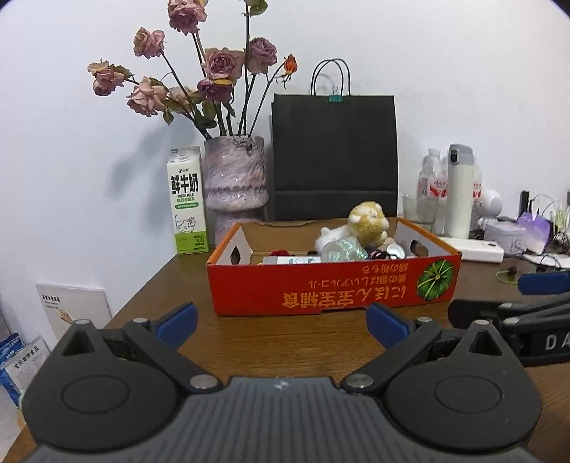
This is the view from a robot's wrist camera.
1. I need the actual distance from point (73, 190) to point (168, 249), not the on-screen one. Round it. Tell me briefly.
Estimated: 39 centimeters.
2. I'm trying to figure out if point (247, 16) or point (330, 135) is closer to the camera. Which? Tell me briefly.
Looks like point (247, 16).
3. Of point (168, 249) and point (246, 280), which sits deeper in the scene? Answer in a sentence.
The farther one is point (168, 249).
4. Work out how far point (124, 308) is from the camera's viewpoint. Round it. Answer in a sentence.
It's about 34 centimeters away.
5. Tell me the distance between the camera and point (73, 190). Round it. Answer in a sentence.
The depth is 63 centimeters.
